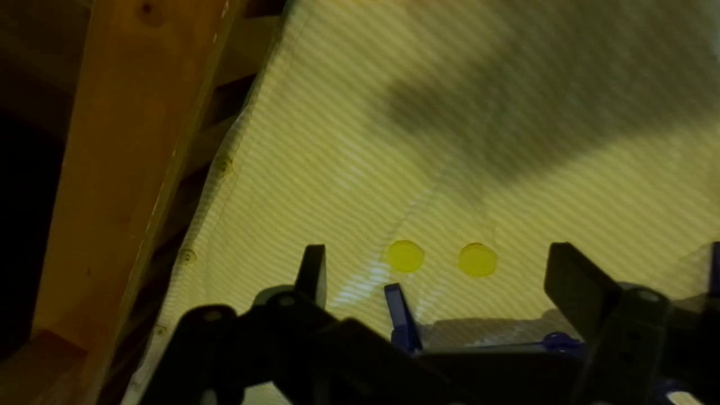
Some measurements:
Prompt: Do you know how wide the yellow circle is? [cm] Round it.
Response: 4 centimetres

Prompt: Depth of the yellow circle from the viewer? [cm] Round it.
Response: 37 centimetres

